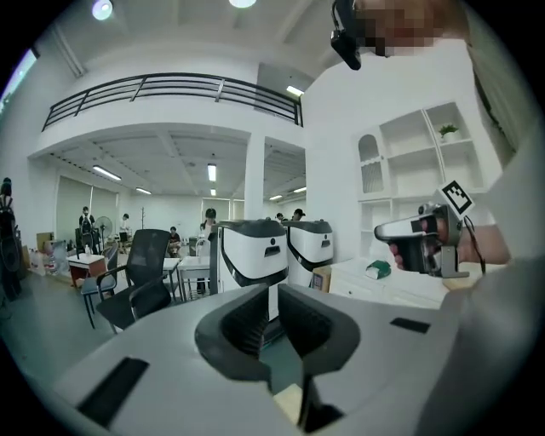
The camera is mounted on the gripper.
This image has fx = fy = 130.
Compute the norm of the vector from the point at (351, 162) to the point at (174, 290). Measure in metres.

2.822 metres.

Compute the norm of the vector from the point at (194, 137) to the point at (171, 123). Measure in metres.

0.770 metres.

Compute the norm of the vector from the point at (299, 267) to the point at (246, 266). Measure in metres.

0.604 metres.

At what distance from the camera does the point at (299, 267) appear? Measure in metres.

1.232 metres.

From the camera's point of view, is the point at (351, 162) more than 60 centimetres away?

Yes.

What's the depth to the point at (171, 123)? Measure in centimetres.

128.2 centimetres.

